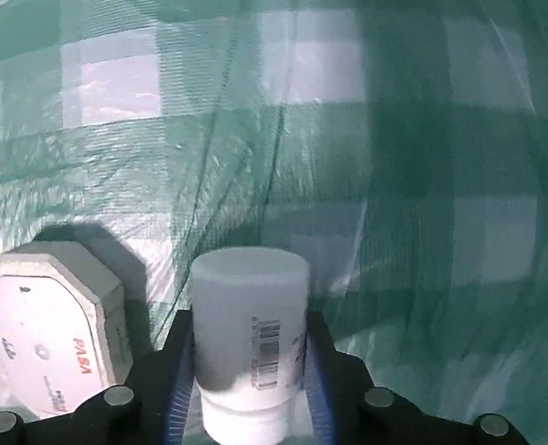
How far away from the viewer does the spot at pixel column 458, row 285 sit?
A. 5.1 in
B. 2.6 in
A
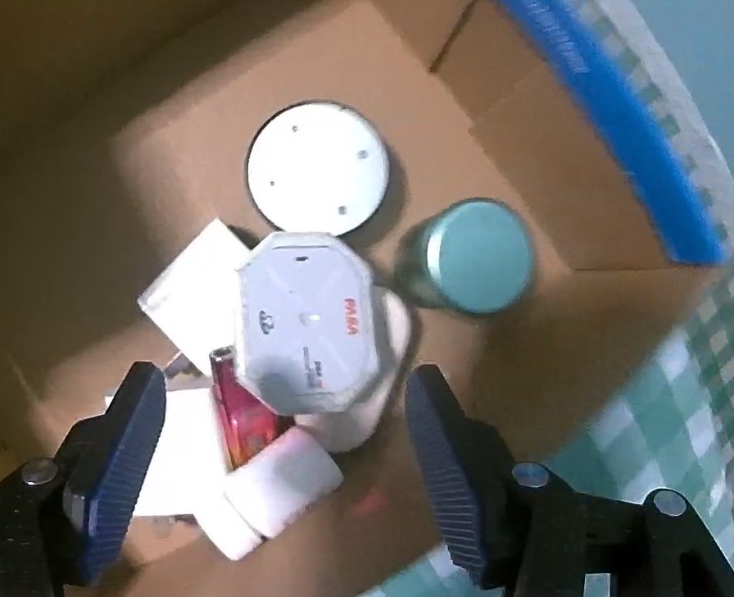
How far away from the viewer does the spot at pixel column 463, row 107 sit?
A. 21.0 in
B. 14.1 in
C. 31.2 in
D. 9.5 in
D
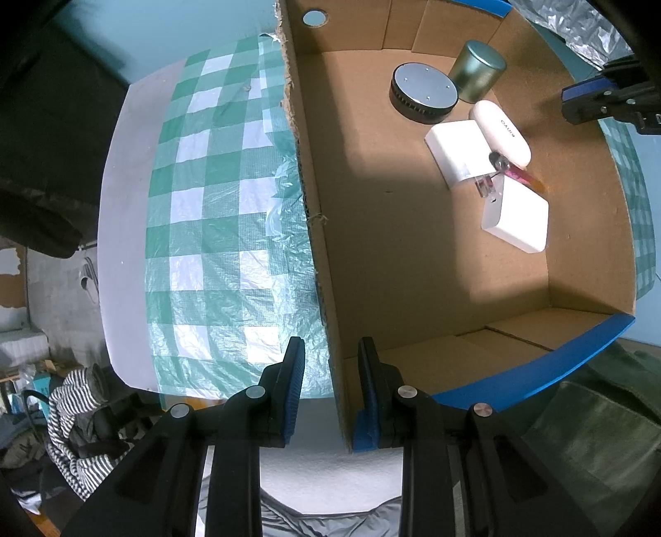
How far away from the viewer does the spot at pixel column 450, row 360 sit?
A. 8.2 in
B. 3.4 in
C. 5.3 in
C
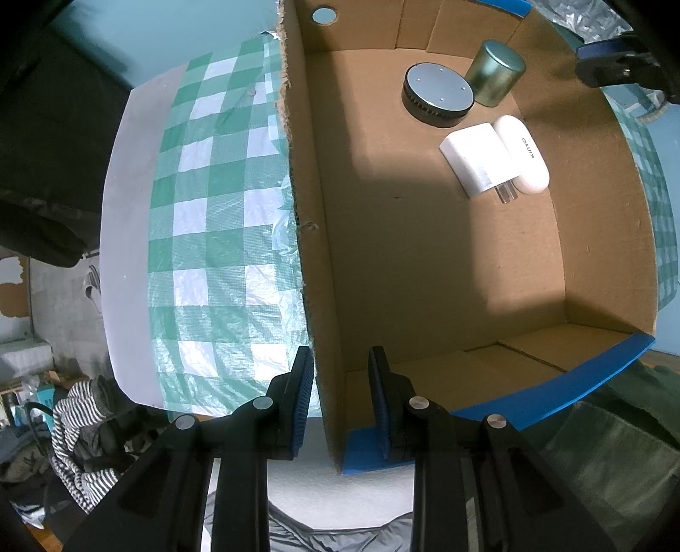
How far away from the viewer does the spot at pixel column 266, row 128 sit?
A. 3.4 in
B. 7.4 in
B
